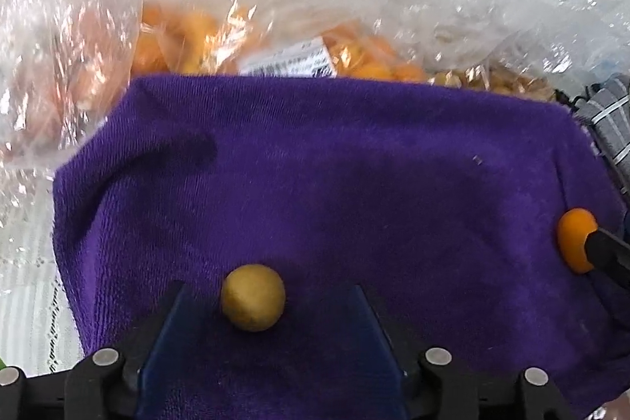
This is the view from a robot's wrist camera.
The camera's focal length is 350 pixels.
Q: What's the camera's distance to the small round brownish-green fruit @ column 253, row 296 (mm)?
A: around 129 mm
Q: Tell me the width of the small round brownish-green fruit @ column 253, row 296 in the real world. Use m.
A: around 0.025 m
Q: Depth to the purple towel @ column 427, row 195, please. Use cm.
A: around 18.9 cm
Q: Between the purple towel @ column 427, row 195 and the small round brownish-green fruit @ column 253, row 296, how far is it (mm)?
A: around 120 mm
